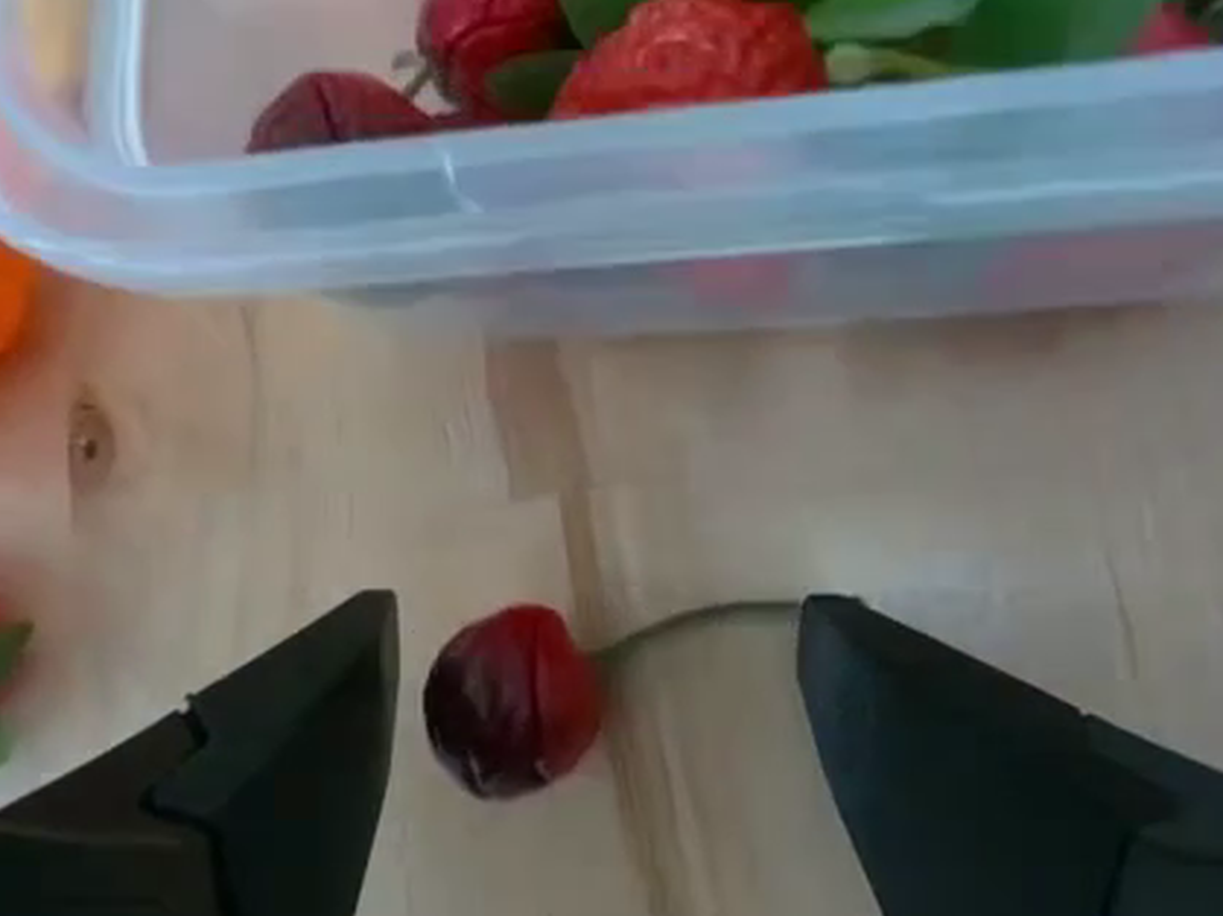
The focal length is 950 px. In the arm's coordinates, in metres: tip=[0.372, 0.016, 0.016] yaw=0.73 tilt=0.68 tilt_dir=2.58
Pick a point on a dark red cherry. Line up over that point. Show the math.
Dark red cherry: pixel (512, 701)
Where the gripper would land: (613, 641)
Gap right in the picture ≈ -0.010 m
Gap up in the picture ≈ -0.007 m
Picture right, in the arm's axes = (cos(yaw), sin(yaw)) = (cos(0.73), sin(0.73)) = (0.745, 0.667)
Picture up, in the arm's axes = (-sin(yaw), cos(yaw)) = (-0.667, 0.745)
Move = gap right × picture right + gap up × picture up = -0.010 × (0.745, 0.667) + (-0.007) × (-0.667, 0.745) = (-0.003, -0.012) m
Goal = tip + move = (0.372, 0.016) + (-0.003, -0.012) = (0.369, 0.004) m
Length of the move = √((-0.003)² + (-0.012)²) = 0.012 m
Lined up to begin with (within 0.02 m)? 0.012 < 0.02, so yes
